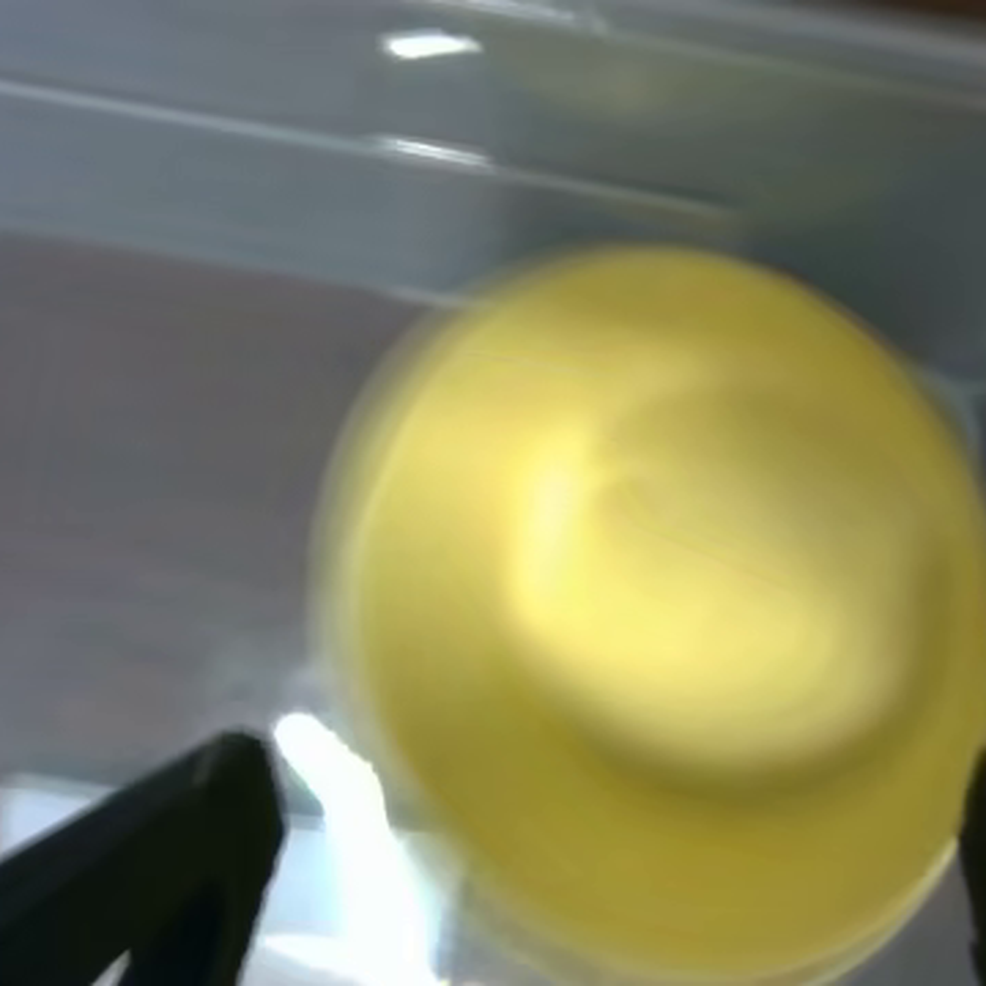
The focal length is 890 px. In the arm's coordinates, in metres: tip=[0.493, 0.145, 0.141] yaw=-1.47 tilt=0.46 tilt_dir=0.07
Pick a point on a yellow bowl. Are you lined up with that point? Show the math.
Yellow bowl: at (666, 612)
Where the gripper would land: (603, 677)
Error right in the picture ≈ 0.012 m
Error up in the picture ≈ 0.014 m
Picture right, in the arm's axes = (cos(yaw), sin(yaw)) = (cos(-1.47), sin(-1.47)) = (0.101, -0.995)
Picture up, in the arm's axes = (-sin(yaw), cos(yaw)) = (0.995, 0.101)
Move = error right · picture right + error up · picture up = 0.012 · (0.101, -0.995) + 0.014 · (0.995, 0.101) = (0.015, -0.011) m
New position = tip + move = (0.493, 0.145) + (0.015, -0.011) = (0.508, 0.134) m
Distance to move = √(0.015² + (-0.011)²) = 0.019 m
Lined up (within 0.02 m)? 0.019 < 0.02, so yes
